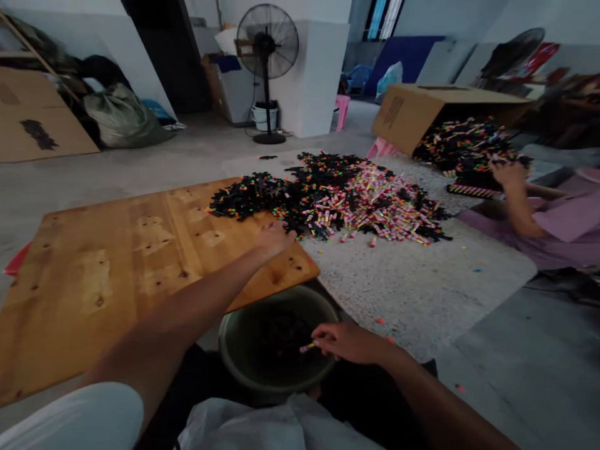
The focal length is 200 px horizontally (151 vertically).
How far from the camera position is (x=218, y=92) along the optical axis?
2835 mm

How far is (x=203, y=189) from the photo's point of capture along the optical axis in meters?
0.797

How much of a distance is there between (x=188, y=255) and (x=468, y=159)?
136.6 centimetres

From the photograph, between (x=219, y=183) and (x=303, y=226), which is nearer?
(x=303, y=226)

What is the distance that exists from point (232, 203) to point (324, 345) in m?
0.594

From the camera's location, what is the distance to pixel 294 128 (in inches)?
110.03

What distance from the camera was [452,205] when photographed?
84.3 cm

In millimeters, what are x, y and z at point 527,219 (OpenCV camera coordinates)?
(774, -23, 691)

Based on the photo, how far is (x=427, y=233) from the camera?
68.0 centimetres

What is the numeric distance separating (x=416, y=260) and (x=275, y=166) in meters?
0.854

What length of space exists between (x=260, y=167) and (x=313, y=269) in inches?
30.90

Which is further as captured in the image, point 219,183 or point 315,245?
point 219,183

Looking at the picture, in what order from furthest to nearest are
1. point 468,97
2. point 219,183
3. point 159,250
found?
point 468,97
point 219,183
point 159,250

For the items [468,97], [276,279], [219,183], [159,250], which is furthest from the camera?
[468,97]

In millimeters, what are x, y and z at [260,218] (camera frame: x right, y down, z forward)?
(-134, -28, 669)

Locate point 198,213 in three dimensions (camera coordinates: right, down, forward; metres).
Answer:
(-0.357, -0.053, 0.687)

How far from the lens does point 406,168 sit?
3.591 ft

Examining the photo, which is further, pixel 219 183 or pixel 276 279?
pixel 219 183

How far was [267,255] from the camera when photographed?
43.1 cm

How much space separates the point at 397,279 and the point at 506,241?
0.630 meters

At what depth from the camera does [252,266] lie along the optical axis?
398mm

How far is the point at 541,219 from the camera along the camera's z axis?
66.2cm

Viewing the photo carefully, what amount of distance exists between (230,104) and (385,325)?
3.636 meters
